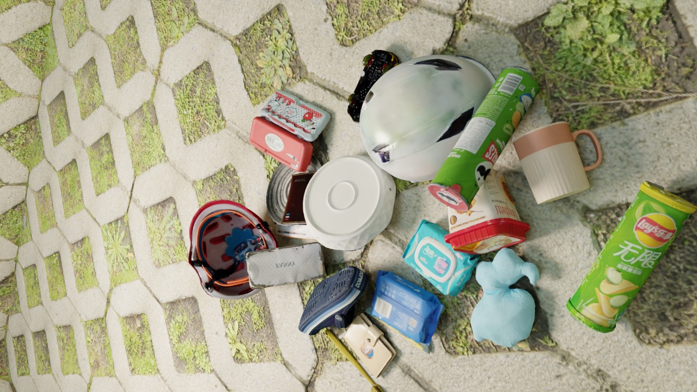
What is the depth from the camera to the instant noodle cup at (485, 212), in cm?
83.2
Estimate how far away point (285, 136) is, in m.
1.14
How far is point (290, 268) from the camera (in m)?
1.08
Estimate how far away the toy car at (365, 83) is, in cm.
101.4
